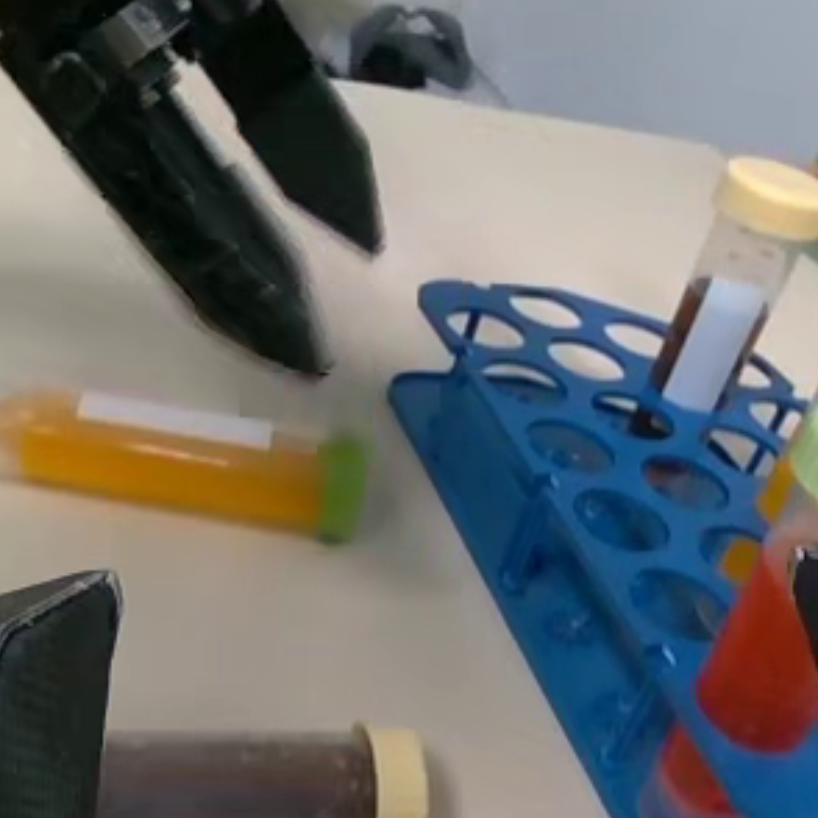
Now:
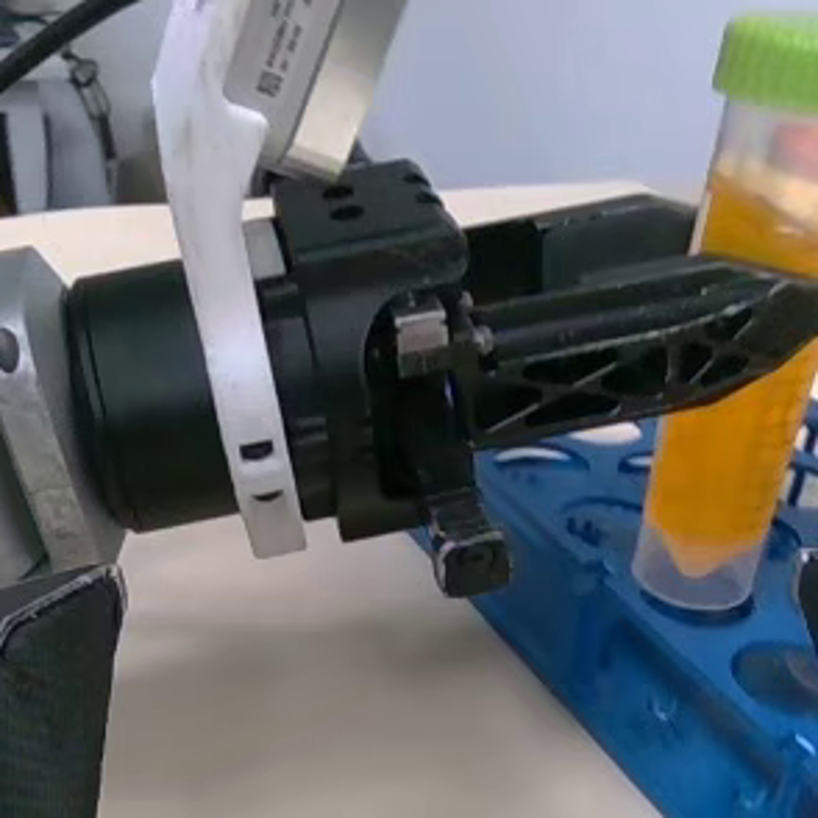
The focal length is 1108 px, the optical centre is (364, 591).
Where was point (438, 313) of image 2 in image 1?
moved
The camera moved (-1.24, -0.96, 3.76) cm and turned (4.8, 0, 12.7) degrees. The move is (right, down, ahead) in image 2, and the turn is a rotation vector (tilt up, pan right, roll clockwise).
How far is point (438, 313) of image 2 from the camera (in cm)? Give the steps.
Match in image 1: it moved, so can't triangulate
Estimated depth ≈ 17.4 cm
